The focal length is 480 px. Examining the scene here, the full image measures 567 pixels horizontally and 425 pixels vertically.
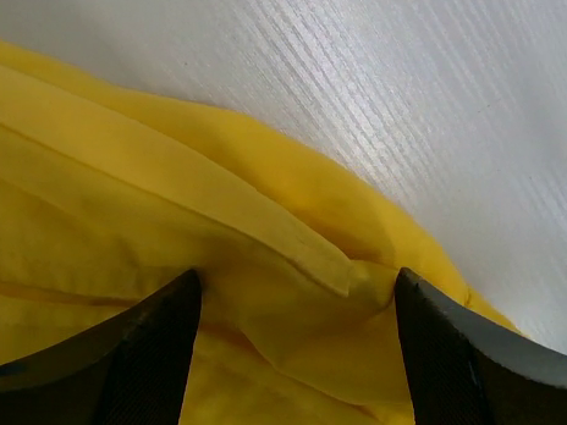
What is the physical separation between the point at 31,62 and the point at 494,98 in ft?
0.458

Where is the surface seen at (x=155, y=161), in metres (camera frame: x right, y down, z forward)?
(-0.033, -0.013, 0.124)

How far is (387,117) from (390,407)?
3.99 inches

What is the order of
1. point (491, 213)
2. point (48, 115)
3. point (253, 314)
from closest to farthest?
point (48, 115), point (253, 314), point (491, 213)

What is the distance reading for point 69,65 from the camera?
0.394ft

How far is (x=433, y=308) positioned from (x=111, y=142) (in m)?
0.088

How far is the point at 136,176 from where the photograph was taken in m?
0.122

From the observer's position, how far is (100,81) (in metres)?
0.123

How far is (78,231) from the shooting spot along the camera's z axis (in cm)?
12.7

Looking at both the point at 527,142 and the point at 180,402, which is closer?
the point at 180,402

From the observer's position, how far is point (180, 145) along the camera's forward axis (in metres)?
0.127

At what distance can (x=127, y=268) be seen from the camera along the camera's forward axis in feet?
0.437

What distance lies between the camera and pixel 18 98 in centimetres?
11.4

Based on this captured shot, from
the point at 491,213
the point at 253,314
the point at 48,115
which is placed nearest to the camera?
the point at 48,115

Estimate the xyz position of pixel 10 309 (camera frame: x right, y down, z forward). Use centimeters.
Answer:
(-7.4, 2.6, 12.9)

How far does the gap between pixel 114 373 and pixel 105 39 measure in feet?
0.271

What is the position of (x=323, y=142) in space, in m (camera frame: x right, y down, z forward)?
(0.012, -0.022, 0.147)

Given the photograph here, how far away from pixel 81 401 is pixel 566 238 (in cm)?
19.2

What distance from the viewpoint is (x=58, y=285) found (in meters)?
0.129

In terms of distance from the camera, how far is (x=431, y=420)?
0.107 metres

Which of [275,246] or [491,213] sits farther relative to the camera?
[491,213]

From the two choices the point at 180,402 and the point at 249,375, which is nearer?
the point at 180,402

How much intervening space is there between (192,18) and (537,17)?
0.367 feet
